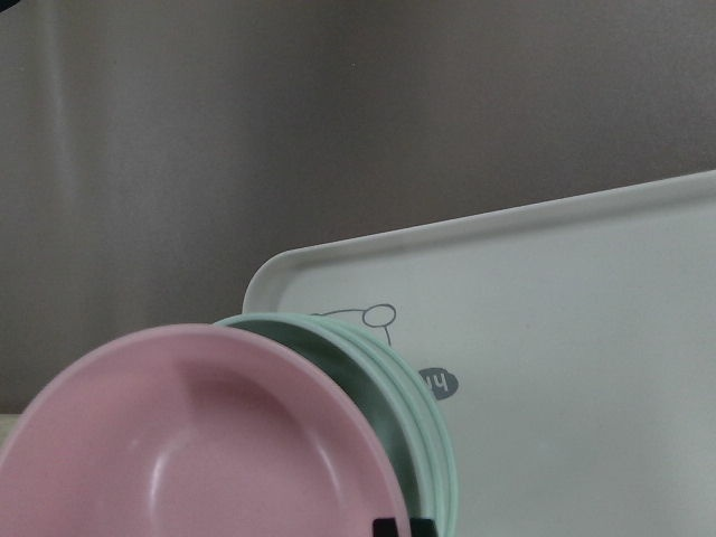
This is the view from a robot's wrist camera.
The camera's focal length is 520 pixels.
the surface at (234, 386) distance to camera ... 19.4 centimetres
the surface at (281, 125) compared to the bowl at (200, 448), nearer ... the bowl at (200, 448)
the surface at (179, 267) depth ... 33.8 centimetres
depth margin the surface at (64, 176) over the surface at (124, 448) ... 19.6 centimetres
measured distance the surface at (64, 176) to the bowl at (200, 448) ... 29.1 centimetres
